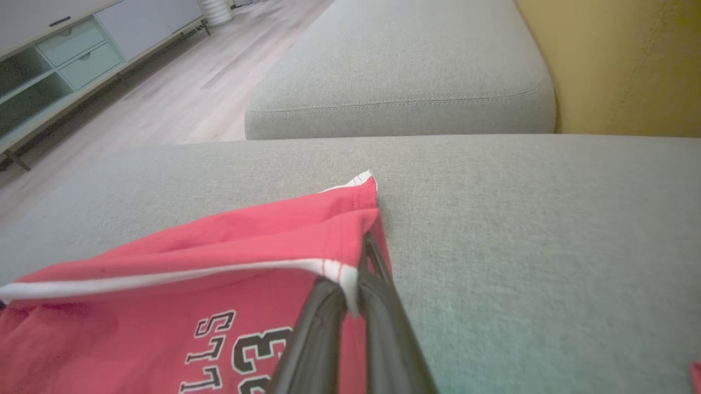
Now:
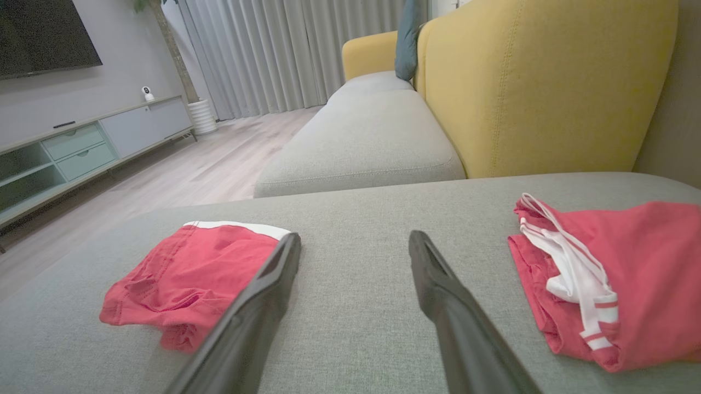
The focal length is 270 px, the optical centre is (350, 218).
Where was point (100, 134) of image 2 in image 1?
[99, 32]
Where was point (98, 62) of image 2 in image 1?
out of view
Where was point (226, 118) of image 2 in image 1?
[243, 3]
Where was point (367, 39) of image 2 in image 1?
out of view
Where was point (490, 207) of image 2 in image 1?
[641, 235]
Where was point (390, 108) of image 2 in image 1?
out of view
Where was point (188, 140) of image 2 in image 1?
[201, 34]
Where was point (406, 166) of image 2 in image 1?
[463, 93]
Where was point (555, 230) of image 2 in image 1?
out of view
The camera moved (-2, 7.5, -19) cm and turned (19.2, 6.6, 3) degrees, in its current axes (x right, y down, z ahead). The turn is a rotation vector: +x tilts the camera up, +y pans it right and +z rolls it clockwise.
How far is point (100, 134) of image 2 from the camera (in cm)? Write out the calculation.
In image 1: (99, 32)
Lens distortion: too large to triangulate
Estimated depth: about 193.7 cm
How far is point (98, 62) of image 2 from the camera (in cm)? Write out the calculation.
In image 1: out of view, so can't triangulate
Estimated depth: about 217.6 cm
